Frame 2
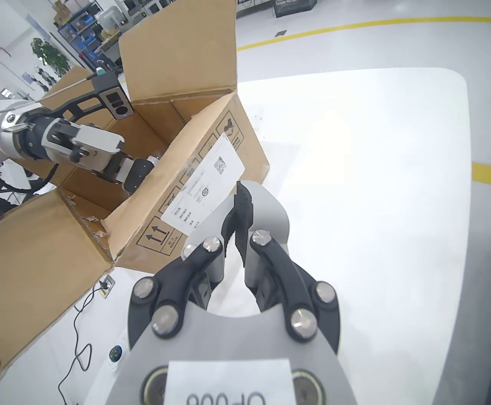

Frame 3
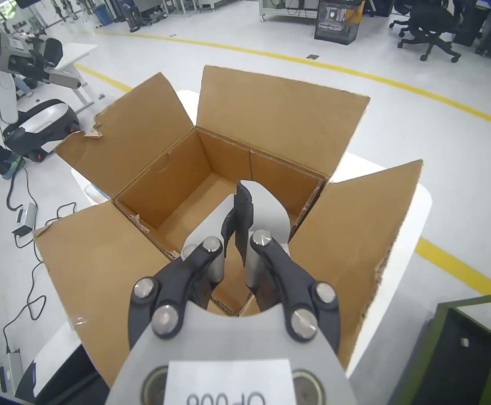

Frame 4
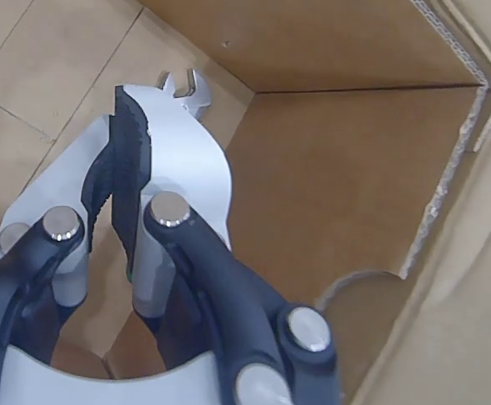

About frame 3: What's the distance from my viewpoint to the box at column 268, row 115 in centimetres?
30.9 centimetres.
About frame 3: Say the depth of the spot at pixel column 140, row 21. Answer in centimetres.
385.5 centimetres.
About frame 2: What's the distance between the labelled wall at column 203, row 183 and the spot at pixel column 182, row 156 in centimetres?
4.2 centimetres.
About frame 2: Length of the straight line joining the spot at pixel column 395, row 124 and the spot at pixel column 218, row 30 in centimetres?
29.7 centimetres.
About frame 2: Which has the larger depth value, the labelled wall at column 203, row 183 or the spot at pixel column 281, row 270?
The labelled wall at column 203, row 183.
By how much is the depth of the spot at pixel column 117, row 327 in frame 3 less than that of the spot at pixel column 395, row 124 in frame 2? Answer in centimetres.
9.3 centimetres.
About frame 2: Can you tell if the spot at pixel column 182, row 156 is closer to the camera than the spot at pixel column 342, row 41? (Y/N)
Y.
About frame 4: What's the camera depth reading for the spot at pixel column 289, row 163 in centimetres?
25.5 centimetres.
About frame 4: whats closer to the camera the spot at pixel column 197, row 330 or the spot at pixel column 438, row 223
The spot at pixel column 197, row 330.
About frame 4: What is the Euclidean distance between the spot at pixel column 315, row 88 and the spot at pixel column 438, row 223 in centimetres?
11.1 centimetres.
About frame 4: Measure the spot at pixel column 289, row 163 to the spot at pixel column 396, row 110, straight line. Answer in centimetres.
6.5 centimetres.
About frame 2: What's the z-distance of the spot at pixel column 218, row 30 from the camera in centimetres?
18.8 centimetres.
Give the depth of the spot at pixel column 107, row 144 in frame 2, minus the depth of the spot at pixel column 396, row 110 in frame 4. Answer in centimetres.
-3.6 centimetres.
